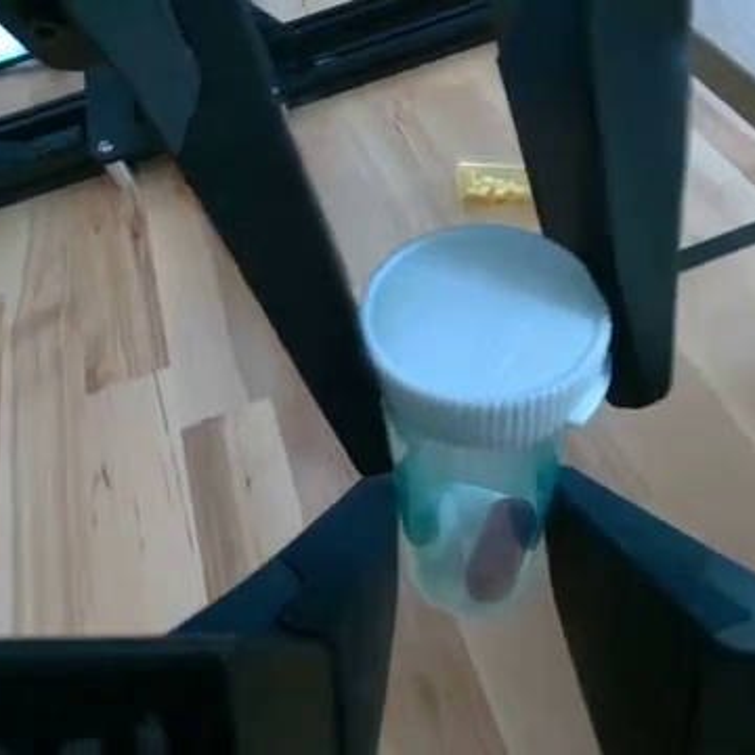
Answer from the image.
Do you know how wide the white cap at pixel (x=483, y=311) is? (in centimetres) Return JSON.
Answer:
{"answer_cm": 2.7}
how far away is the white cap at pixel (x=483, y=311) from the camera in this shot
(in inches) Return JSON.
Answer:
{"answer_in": 3.0}
